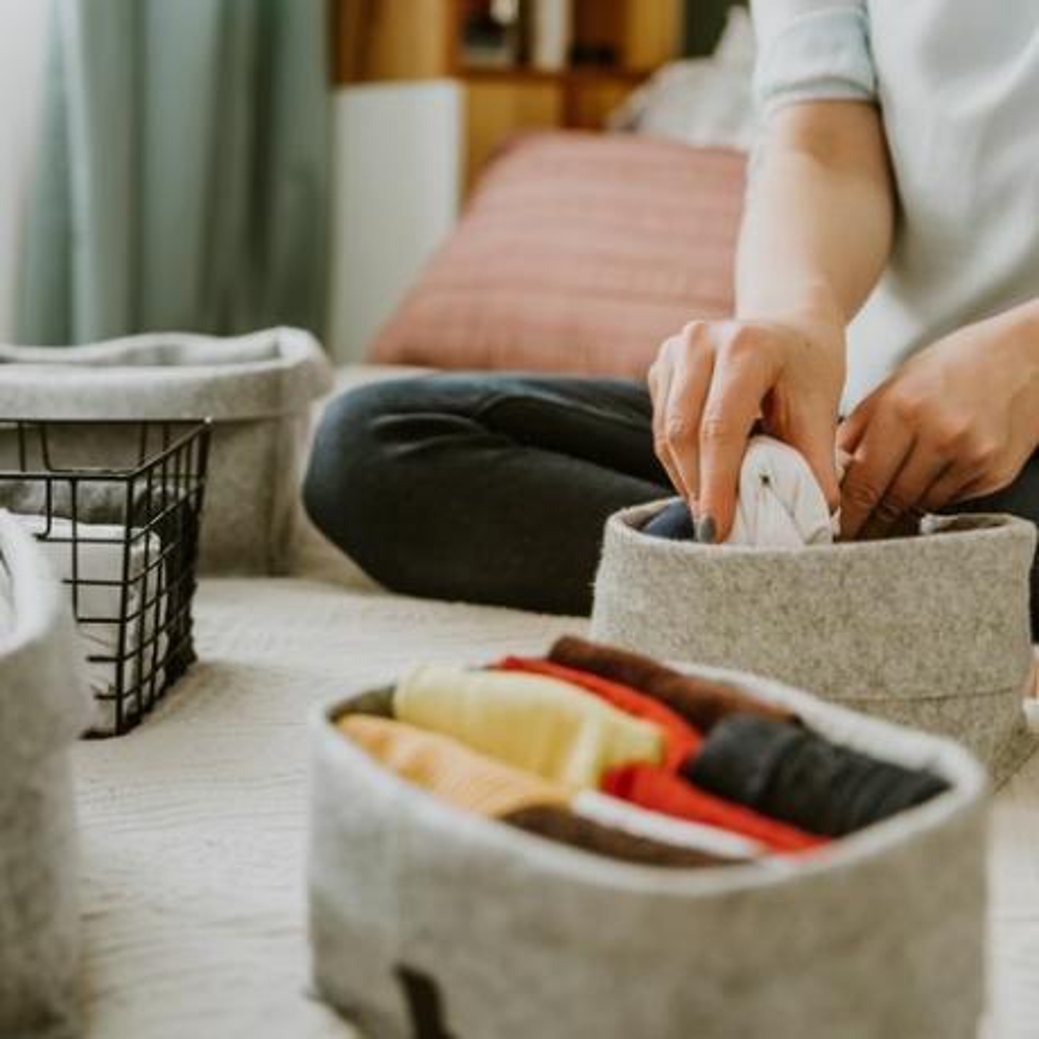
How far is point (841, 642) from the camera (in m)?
1.491
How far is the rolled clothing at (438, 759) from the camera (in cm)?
122.6
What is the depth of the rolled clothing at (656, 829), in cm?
117.6
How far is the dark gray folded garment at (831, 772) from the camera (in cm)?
120.7
